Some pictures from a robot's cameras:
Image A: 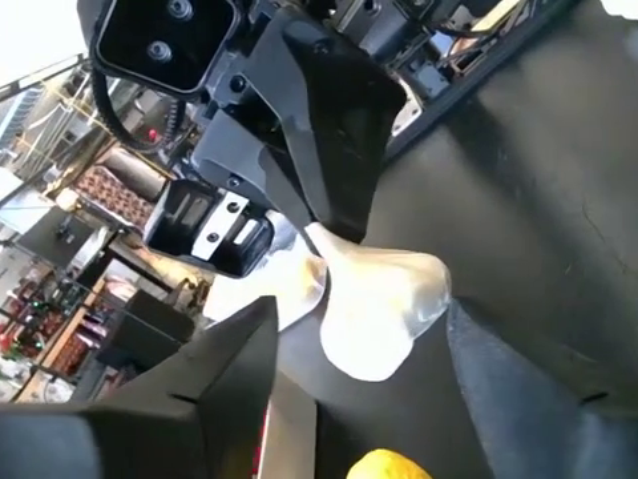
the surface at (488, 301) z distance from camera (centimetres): 30.5
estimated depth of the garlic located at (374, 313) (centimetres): 9.9
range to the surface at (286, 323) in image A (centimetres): 51.1
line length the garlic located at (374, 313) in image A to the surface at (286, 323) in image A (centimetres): 42.3
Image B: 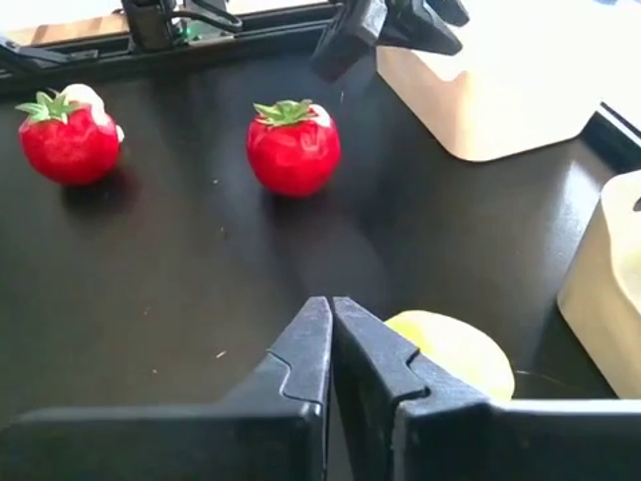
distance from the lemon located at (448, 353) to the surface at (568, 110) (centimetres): 24.3
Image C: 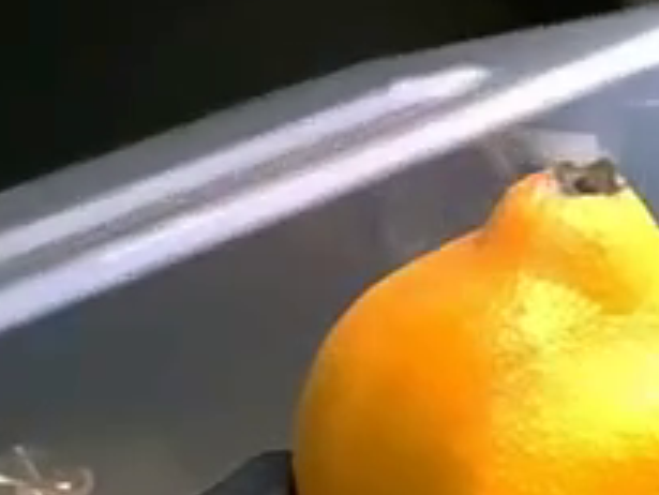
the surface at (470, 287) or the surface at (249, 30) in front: surface at (470, 287)
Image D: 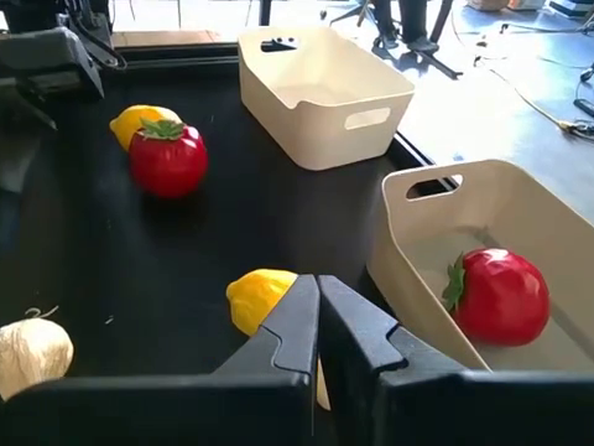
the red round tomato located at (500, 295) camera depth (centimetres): 26.4
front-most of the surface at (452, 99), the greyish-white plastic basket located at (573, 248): greyish-white plastic basket located at (573, 248)
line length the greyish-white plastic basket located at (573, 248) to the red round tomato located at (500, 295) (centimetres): 9.2
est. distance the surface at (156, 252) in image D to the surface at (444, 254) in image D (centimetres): 24.4
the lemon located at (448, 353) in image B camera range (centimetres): 19.9
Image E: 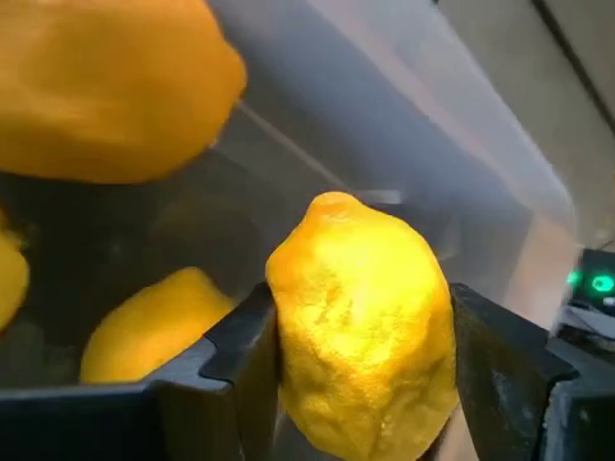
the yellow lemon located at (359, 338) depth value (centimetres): 8.5
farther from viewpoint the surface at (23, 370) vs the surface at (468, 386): surface at (23, 370)
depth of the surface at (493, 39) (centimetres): 151.6
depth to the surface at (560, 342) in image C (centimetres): 8.6
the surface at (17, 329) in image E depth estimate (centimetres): 11.8
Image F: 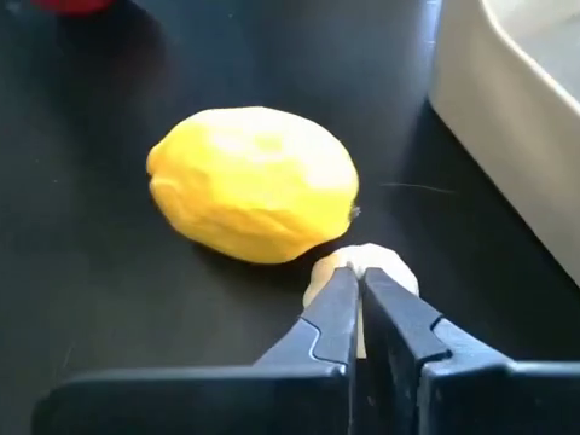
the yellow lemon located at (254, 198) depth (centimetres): 11.1
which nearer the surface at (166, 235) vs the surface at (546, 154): surface at (546, 154)
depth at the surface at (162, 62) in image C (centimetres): 14.1
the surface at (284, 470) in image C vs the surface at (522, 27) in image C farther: surface at (522, 27) in image C
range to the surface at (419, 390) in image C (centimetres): 8.7
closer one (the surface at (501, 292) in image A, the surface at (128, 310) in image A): surface at (501, 292) in image A
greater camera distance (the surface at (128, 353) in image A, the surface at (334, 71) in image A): surface at (128, 353) in image A
